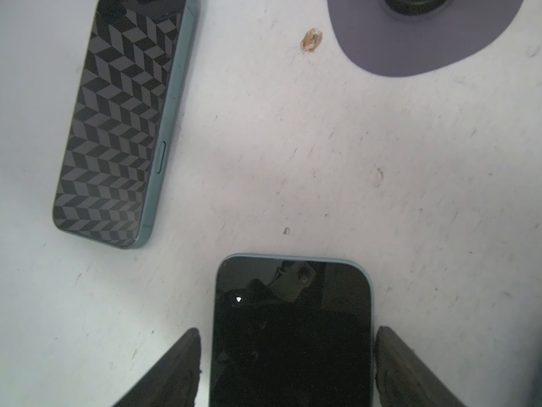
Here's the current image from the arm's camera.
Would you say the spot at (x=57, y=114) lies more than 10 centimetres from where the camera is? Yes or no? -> yes
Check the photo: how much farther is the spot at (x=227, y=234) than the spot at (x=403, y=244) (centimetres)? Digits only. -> 2.5
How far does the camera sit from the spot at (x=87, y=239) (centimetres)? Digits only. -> 14.9
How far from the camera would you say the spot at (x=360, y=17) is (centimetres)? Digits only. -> 11.4
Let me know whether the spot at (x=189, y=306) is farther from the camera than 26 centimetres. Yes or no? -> no
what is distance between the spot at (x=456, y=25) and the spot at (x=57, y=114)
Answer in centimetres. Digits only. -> 24.9
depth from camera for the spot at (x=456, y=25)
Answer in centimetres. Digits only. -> 10.2
